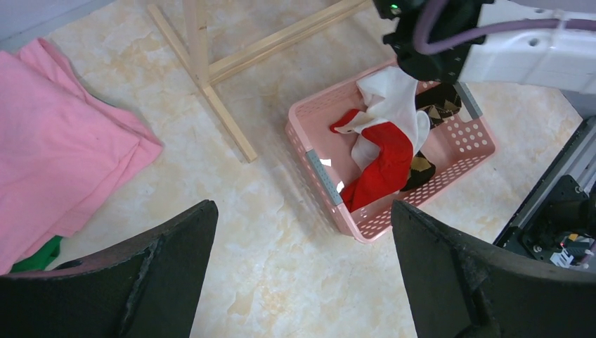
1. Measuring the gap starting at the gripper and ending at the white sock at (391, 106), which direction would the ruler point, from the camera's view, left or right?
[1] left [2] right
2
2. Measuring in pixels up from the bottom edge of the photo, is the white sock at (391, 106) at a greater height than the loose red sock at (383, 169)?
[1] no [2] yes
2
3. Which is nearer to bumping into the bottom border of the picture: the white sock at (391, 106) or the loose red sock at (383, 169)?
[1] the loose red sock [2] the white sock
1
